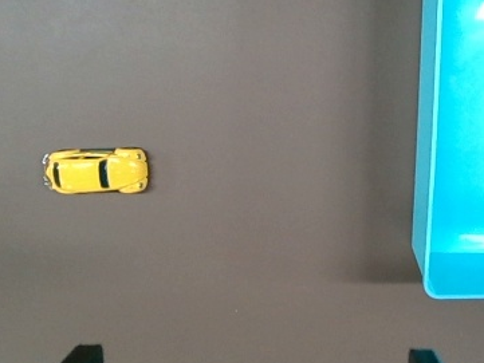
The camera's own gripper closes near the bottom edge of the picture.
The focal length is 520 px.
Side offset from my fingertips to the car? Round it. Spell it out. -> eight inches to the left
remaining fingertip advance to the car? Round it. Spell it out. -> fifteen inches
